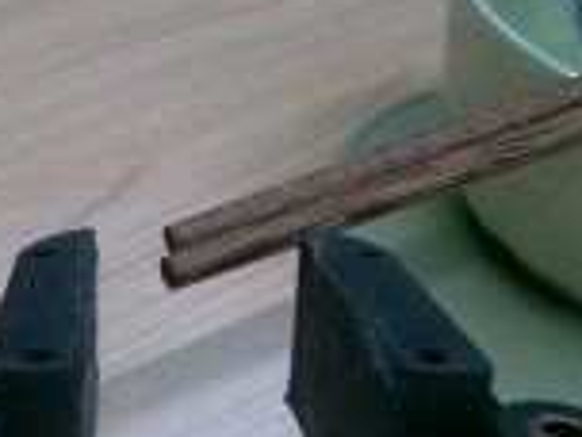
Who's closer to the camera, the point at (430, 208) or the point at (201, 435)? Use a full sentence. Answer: Comparing the point at (430, 208) and the point at (201, 435), the smaller distance from the camera belongs to the point at (201, 435).
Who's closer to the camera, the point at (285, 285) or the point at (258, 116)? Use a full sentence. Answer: Comparing the point at (285, 285) and the point at (258, 116), the smaller distance from the camera belongs to the point at (285, 285).
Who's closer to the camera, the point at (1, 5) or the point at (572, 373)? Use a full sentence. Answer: Comparing the point at (1, 5) and the point at (572, 373), the smaller distance from the camera belongs to the point at (572, 373).
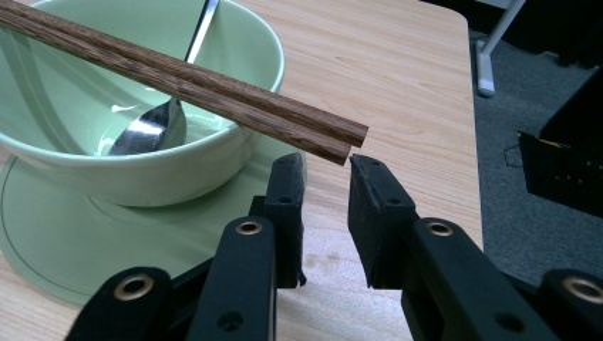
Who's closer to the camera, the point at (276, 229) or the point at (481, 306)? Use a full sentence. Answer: Comparing the point at (276, 229) and the point at (481, 306), the smaller distance from the camera belongs to the point at (481, 306).
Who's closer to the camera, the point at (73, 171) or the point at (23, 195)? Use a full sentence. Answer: Comparing the point at (73, 171) and the point at (23, 195), the smaller distance from the camera belongs to the point at (73, 171).
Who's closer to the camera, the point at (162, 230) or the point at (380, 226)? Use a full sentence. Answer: Comparing the point at (162, 230) and the point at (380, 226), the smaller distance from the camera belongs to the point at (380, 226).
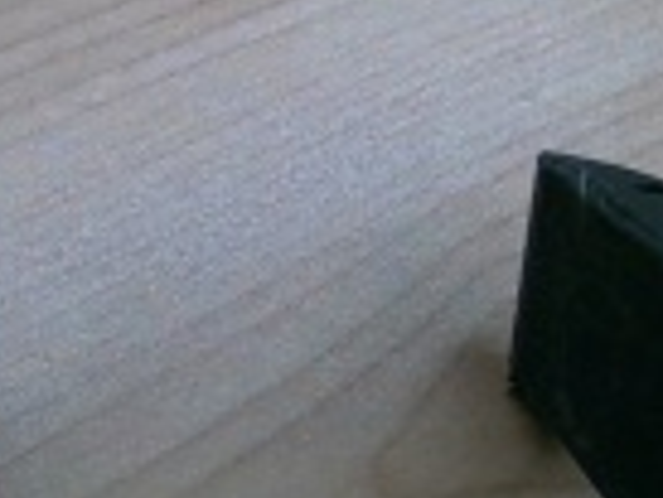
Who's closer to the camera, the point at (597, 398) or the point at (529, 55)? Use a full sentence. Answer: Comparing the point at (597, 398) and the point at (529, 55), the smaller distance from the camera belongs to the point at (597, 398).
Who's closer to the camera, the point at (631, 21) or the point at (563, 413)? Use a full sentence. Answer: Comparing the point at (631, 21) and the point at (563, 413), the smaller distance from the camera belongs to the point at (563, 413).
